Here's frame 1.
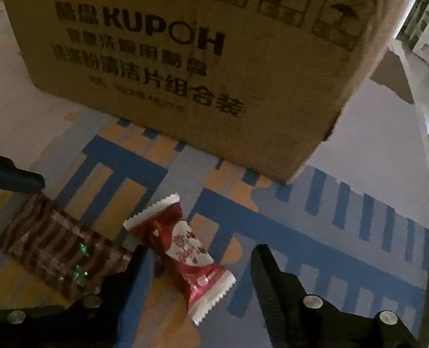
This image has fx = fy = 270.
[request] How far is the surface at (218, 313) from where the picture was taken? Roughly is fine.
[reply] 13 centimetres
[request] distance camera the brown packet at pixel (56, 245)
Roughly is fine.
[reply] 13 centimetres
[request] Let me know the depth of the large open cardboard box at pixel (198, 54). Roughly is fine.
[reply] 11 centimetres
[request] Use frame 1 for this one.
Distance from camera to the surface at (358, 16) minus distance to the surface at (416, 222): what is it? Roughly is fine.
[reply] -11 centimetres
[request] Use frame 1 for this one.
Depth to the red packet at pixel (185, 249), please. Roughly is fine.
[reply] 13 centimetres
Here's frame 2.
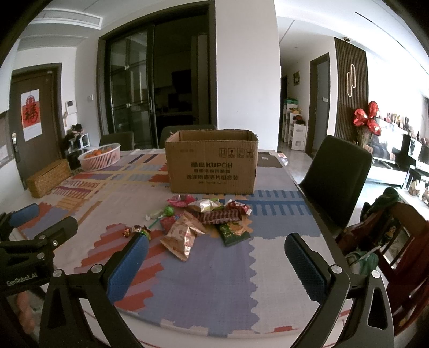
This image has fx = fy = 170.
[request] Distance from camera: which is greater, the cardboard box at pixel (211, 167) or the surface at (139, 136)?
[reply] The surface at (139, 136)
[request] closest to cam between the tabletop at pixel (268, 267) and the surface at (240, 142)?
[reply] The tabletop at pixel (268, 267)
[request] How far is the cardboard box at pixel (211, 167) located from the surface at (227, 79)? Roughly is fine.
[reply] 130 centimetres
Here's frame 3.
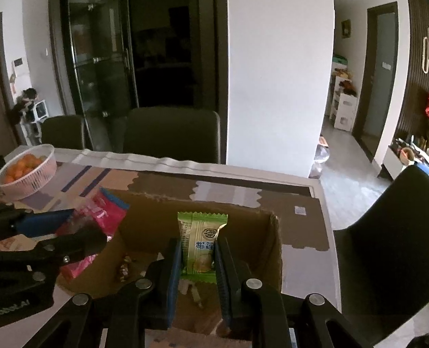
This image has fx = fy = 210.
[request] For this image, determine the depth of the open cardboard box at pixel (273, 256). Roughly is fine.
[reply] 21 centimetres
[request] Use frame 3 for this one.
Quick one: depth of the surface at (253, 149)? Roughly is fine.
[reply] 139 centimetres
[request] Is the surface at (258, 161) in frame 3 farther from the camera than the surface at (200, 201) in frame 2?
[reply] Yep
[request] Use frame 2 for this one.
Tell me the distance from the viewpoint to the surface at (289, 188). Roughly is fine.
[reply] 48 centimetres
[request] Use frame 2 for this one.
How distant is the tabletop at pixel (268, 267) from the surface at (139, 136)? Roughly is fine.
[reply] 205 centimetres
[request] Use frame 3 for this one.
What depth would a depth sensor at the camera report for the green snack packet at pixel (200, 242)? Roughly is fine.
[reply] 12 centimetres
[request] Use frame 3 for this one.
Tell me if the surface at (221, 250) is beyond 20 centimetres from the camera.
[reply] Nope
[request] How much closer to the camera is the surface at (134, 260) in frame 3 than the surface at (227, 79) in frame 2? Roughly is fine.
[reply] 99 centimetres
